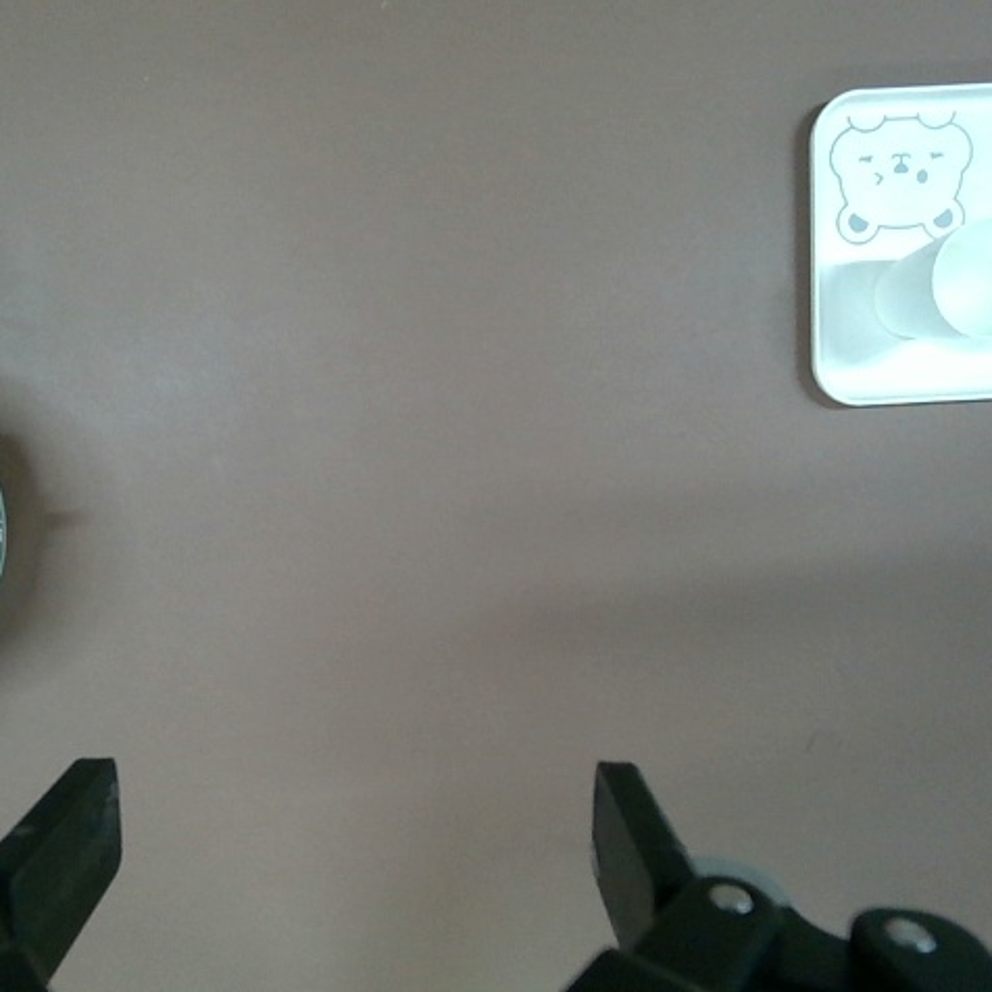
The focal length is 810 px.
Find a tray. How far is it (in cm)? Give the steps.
Location: (922, 163)
Opposite edges: (937, 88), (943, 401)
Size in the image = sqrt((943 - 937)^2 + (401 - 88)^2) = 313 px
True size: about 22.2 cm
Depth = focal length * true size / size in the image = 810 * 22.2 / 313 = 57.5 cm
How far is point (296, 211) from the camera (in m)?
0.577
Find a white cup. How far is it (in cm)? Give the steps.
Location: (980, 282)
Opposite edges: (964, 228), (964, 336)
Size in the image = 336 - 228 = 108 px
True size: about 6.8 cm
Depth = focal length * true size / size in the image = 810 * 6.8 / 108 = 51.0 cm
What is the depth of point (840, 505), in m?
0.599
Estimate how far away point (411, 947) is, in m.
0.627
